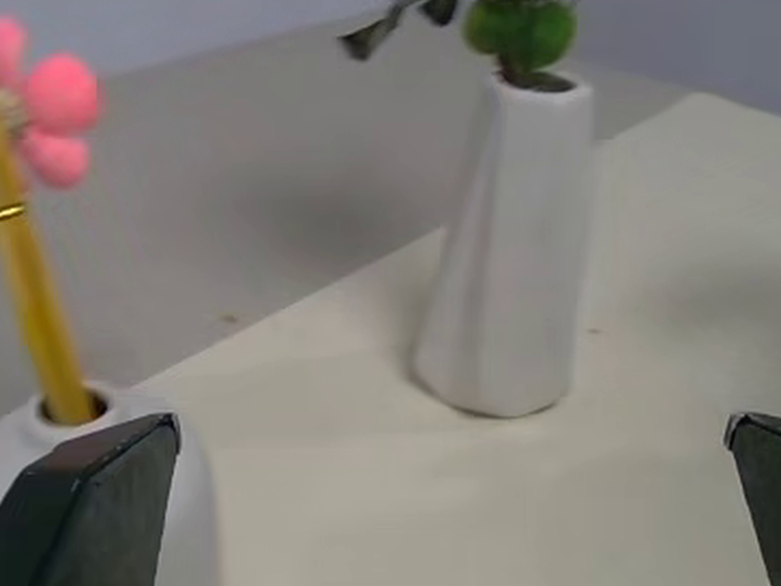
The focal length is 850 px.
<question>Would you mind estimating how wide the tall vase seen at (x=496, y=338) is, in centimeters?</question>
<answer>5.9 centimeters</answer>
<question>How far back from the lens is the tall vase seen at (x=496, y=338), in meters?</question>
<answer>0.357 meters</answer>
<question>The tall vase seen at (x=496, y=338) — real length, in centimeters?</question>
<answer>13.6 centimeters</answer>
